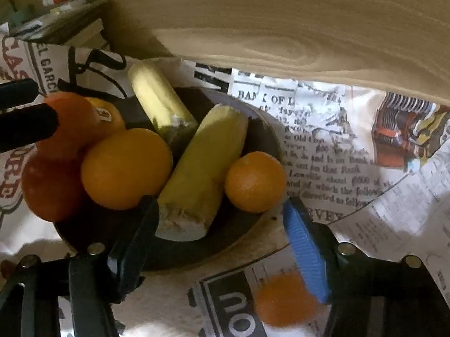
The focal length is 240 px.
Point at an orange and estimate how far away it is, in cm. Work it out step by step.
Pixel: (256, 180)
Endpoints: (228, 199), (282, 166)
Span in pixels = √((282 - 228)² + (199 - 166)²) = 63 px
Physical span ≈ 3.6 cm
Distance from the camera = focal length · physical span / span in pixels = 240 · 3.6 / 63 = 13.7 cm
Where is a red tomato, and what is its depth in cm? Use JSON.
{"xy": [52, 187], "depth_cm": 12.4}
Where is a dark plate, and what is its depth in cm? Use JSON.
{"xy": [96, 222], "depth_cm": 14.8}
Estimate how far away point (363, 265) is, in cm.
6.4
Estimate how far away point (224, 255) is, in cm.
14.3
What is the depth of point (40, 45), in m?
0.18
